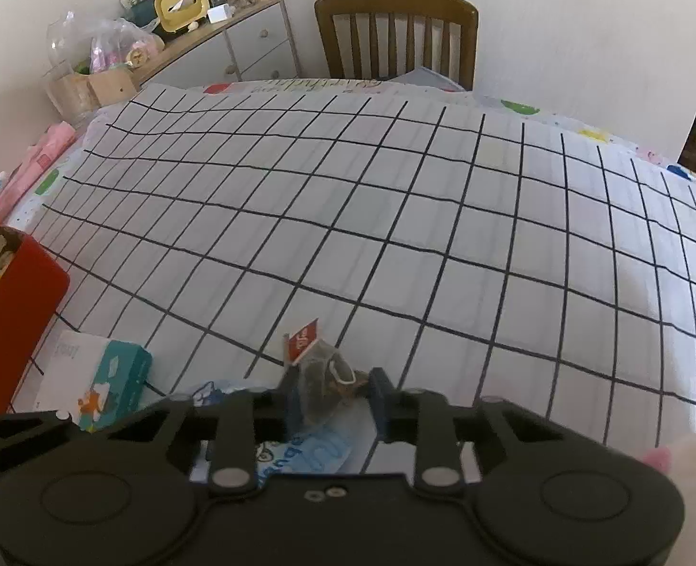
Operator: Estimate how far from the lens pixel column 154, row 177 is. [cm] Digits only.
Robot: 30.7
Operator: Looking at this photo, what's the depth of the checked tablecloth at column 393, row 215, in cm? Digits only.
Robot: 23.0
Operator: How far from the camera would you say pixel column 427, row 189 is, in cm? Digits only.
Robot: 24.0
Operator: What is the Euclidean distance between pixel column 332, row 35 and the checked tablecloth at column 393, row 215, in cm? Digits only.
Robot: 88.0
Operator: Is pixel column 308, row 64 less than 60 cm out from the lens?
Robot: no
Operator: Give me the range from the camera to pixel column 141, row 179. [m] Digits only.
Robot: 0.311
